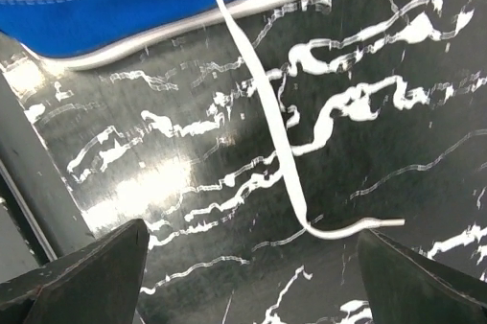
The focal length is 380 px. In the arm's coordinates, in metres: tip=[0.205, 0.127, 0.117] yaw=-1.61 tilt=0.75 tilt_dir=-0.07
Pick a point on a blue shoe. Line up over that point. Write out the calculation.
Blue shoe: pixel (83, 10)
Going straight down, the gripper lands at: (245, 196)
Offset right in the image ≈ -0.080 m
Offset up in the image ≈ 0.103 m
Image right, in the arm's axes = (cos(yaw), sin(yaw)) = (cos(-1.61), sin(-1.61)) = (-0.039, -0.999)
Image up, in the arm's axes = (-sin(yaw), cos(yaw)) = (0.999, -0.039)
Move = offset right * image right + offset up * image up = -0.080 * (-0.039, -0.999) + 0.103 * (0.999, -0.039) = (0.106, 0.076) m
New position = tip + move = (0.205, 0.127) + (0.106, 0.076) = (0.311, 0.203) m
Distance to move = sqrt(0.106^2 + 0.076^2) = 0.130 m
Already lined up (within 0.02 m)? 0.130 >= 0.02, so no
